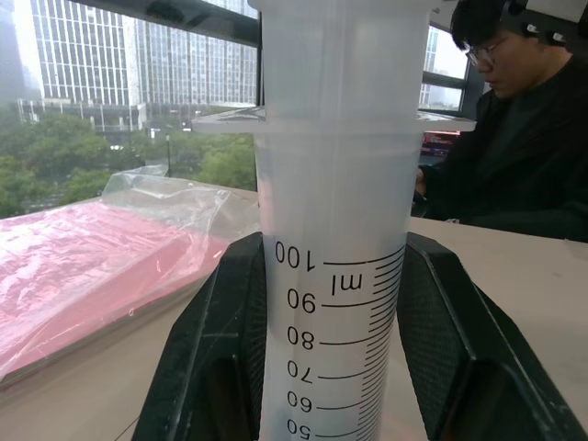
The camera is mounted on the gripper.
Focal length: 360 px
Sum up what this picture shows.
A large plastic syringe with upside-down millilitre markings is between your dark gripper fingers above a table, with a person and a window in the background.
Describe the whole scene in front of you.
Your two dark gripper fingers are on either side of a translucent syringe over a light-coloured table. Something pink in clear plastic lies to the left, and a person with glasses and dark clothing is at the right. Through the windows behind, there are green trees and tall buildings.
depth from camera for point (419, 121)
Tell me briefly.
The camera is 7.3 centimetres from point (419, 121).
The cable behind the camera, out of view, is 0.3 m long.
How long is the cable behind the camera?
0.3 m
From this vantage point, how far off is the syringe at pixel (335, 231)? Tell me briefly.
About 7.2 centimetres from the camera.
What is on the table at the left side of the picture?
It is something pink and flat covered in clear plastic.
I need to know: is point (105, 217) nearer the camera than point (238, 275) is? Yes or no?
no
